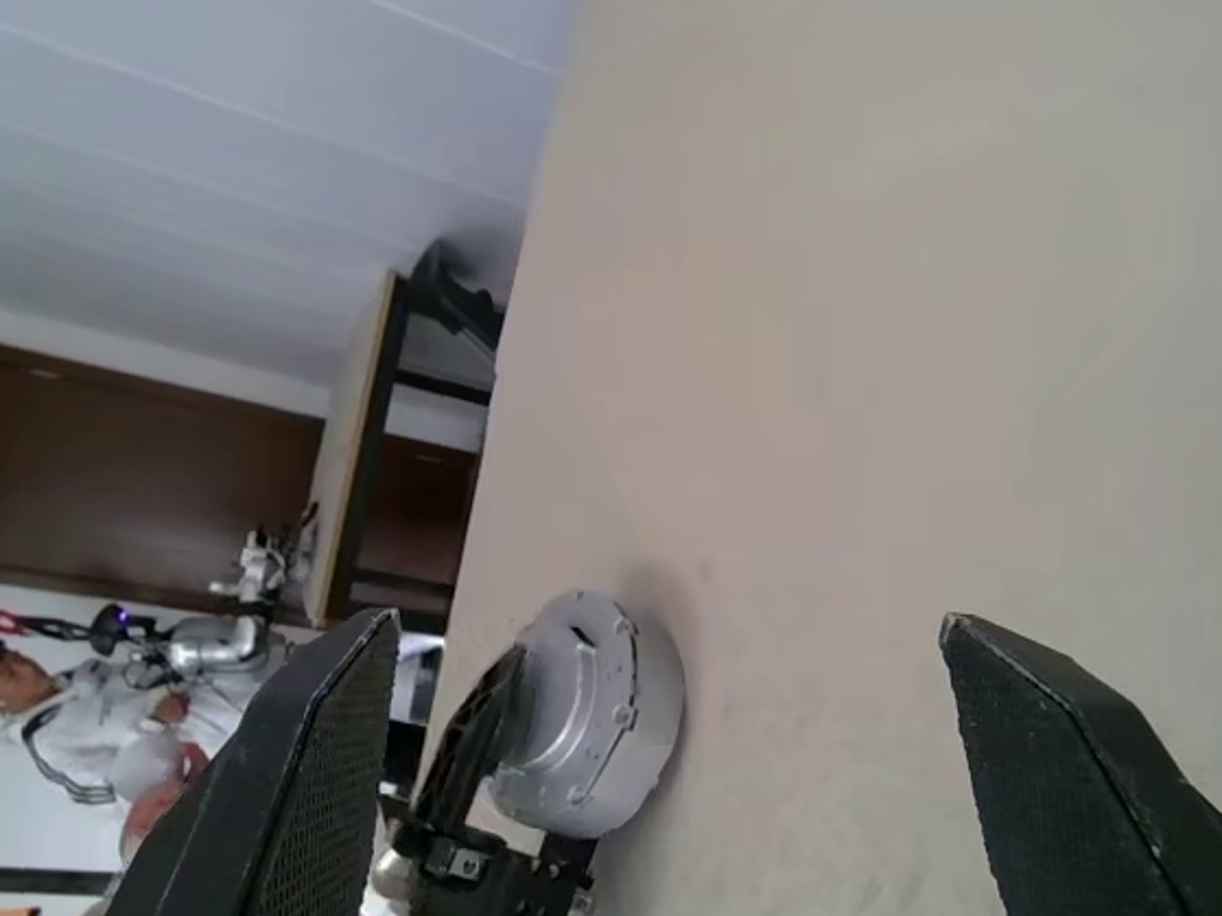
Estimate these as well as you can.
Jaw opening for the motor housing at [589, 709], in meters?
0.06
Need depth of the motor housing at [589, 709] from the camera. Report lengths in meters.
0.31
